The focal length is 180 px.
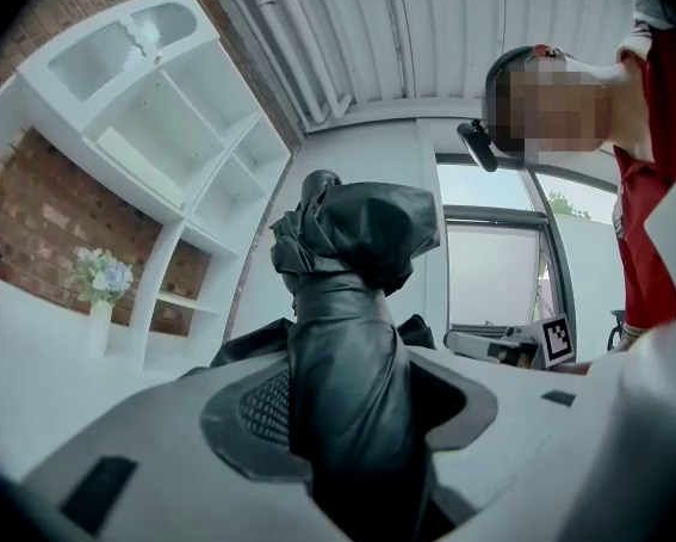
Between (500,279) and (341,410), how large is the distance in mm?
1418

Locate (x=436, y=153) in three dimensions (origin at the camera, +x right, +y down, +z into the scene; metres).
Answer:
(0.934, -1.113, 1.375)

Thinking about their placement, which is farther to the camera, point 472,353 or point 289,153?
point 289,153

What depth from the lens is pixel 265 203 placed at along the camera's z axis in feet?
2.657

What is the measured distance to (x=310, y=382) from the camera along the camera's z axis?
7.7 cm

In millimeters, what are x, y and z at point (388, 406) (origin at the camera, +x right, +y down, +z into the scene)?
(22, 62, 70)

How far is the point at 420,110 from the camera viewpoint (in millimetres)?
1096

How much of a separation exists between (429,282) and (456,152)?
144.7 cm

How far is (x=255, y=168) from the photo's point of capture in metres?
0.958

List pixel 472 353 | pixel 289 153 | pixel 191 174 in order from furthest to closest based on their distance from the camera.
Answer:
pixel 289 153, pixel 191 174, pixel 472 353

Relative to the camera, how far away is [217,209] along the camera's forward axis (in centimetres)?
80.2

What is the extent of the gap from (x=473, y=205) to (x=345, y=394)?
4.831 feet

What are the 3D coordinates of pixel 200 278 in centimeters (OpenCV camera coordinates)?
(-70.4, 4.6, 80.9)

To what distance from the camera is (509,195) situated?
3.567 ft

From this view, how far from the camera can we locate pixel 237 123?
2.202 ft

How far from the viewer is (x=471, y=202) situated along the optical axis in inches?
46.11

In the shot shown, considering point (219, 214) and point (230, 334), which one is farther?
point (230, 334)

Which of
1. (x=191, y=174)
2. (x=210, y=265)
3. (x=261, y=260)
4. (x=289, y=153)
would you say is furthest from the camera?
(x=261, y=260)

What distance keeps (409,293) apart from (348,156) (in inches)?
43.88

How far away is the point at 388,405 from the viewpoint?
0.231 feet

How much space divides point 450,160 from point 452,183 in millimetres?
275

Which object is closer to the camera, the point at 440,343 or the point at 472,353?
the point at 472,353

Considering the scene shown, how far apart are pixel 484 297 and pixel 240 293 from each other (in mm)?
1577
